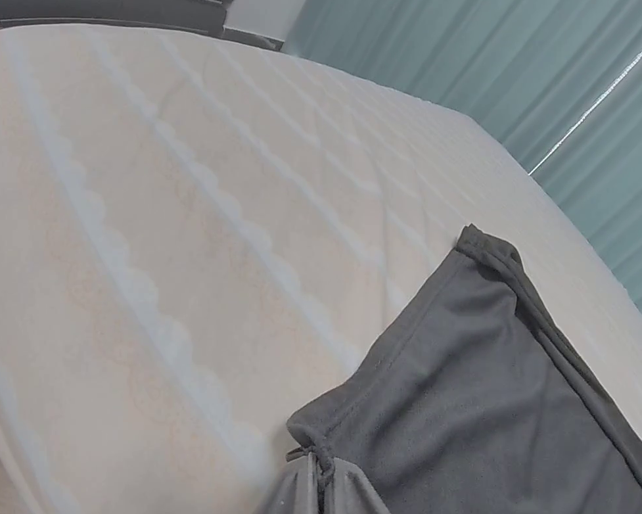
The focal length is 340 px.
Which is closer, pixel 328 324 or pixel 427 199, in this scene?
pixel 328 324

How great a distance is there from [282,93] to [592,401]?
47.1 cm

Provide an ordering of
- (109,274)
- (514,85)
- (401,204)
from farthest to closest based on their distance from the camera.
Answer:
(514,85)
(401,204)
(109,274)

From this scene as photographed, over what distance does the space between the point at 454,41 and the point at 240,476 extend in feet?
6.27

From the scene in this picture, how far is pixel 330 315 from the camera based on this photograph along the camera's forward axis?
193mm

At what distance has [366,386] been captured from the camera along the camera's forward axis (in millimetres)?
158

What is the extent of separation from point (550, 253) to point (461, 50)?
137.7 centimetres

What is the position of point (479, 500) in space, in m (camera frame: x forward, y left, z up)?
(0.140, -0.084, -0.125)

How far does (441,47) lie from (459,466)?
1880 mm

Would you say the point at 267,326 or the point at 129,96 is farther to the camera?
the point at 129,96

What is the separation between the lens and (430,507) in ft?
0.42

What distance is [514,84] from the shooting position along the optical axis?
1353 mm

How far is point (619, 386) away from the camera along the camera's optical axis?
0.37 meters

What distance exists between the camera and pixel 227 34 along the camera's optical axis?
5.784 ft

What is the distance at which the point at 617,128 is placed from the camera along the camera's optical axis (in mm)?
1102

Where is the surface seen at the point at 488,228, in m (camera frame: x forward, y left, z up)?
(0.436, -0.228, 0.042)

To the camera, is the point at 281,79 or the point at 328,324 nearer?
the point at 328,324

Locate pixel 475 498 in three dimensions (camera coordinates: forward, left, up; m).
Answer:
(0.141, -0.081, -0.124)

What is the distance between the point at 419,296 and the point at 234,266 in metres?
0.14

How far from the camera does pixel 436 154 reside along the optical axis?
0.55m

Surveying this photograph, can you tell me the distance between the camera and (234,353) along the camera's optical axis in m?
0.15

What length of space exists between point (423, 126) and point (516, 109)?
108.2cm

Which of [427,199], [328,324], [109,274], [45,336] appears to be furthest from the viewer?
[427,199]
